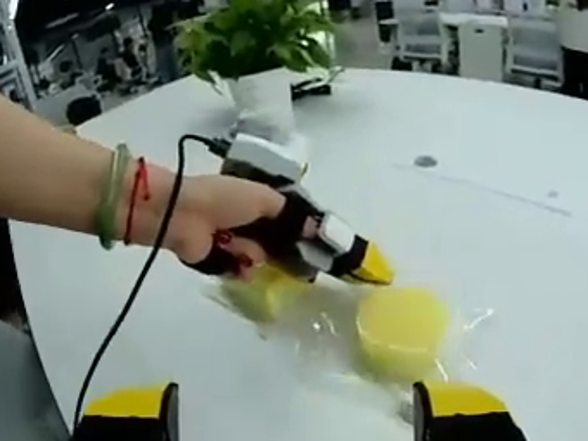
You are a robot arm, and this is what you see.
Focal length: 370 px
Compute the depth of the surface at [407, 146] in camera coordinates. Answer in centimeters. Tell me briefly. Relative to the camera, the surface at [407, 146] sits at a depth of 62.3 cm.
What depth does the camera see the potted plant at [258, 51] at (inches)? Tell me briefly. The camera sees the potted plant at [258, 51] at a depth of 28.7 in.
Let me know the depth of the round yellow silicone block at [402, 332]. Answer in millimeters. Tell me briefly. Looking through the camera, the round yellow silicone block at [402, 332] is about 263 mm away.
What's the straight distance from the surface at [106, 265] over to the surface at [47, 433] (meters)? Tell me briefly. The 3D distance between the surface at [106, 265] and the surface at [47, 433] comes to 0.278 m.
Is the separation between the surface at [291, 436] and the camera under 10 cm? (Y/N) N
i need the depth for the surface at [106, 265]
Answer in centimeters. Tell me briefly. The depth of the surface at [106, 265] is 48.9 cm.
